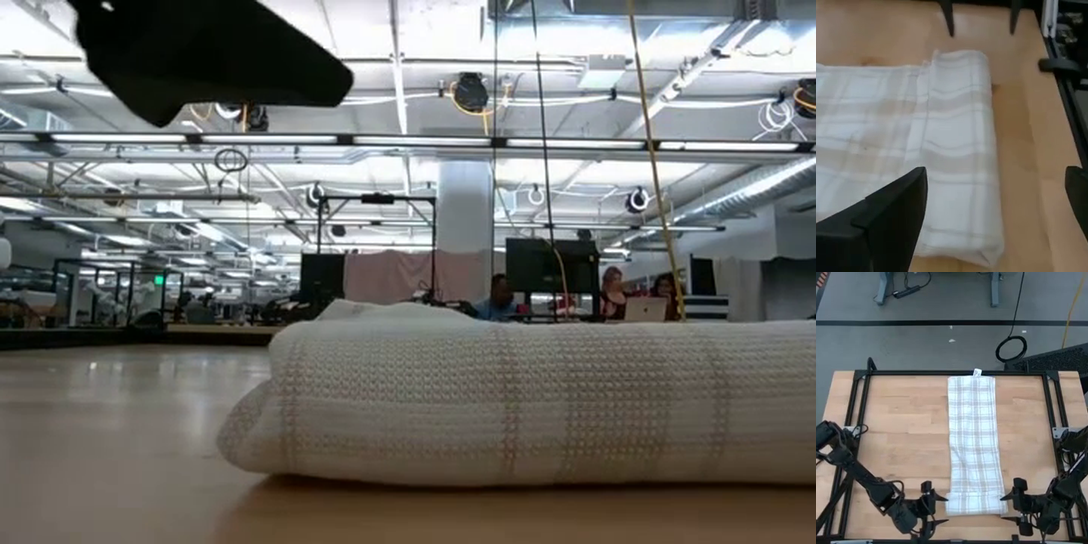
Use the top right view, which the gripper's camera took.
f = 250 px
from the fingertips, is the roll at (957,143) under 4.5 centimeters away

Nope

